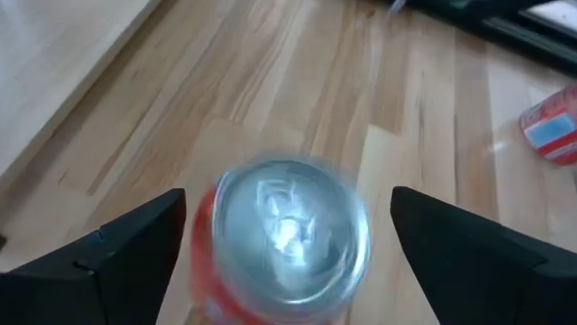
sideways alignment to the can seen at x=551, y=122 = 0.263 m right
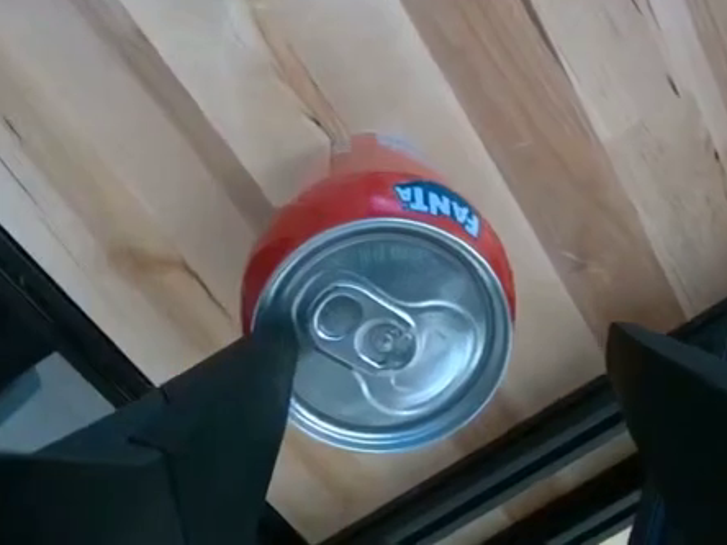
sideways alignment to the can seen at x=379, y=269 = 0.017 m left
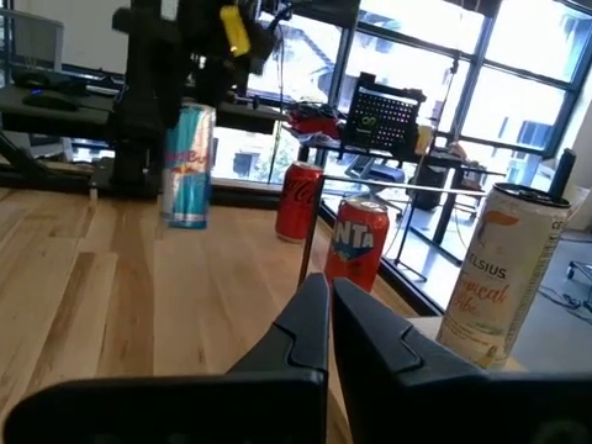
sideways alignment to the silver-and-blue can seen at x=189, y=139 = 0.128 m left
